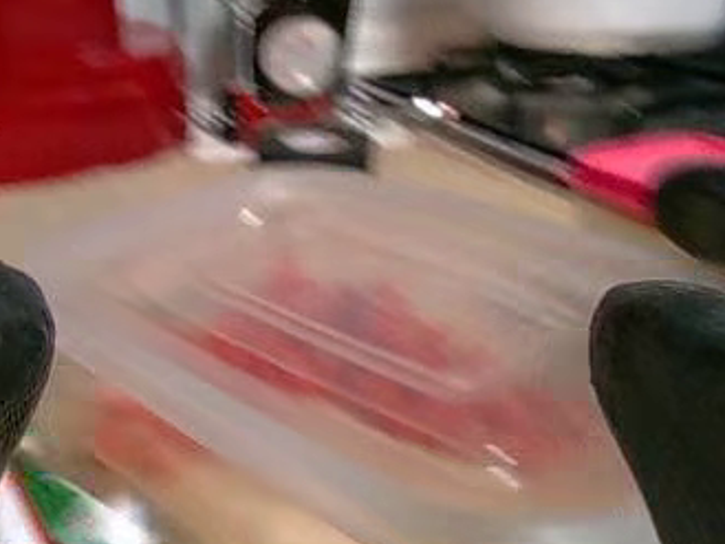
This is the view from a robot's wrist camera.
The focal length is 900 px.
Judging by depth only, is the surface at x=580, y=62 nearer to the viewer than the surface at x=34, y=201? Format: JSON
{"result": false}
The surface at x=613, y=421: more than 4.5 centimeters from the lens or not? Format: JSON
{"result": true}
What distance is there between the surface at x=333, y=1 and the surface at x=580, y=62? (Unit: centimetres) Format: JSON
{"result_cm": 17.3}
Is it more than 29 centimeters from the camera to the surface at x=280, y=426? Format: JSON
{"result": false}
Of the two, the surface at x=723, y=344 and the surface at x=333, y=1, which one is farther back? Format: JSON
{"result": "surface at x=333, y=1"}
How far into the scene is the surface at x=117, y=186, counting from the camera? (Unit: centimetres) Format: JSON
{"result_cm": 47.5}
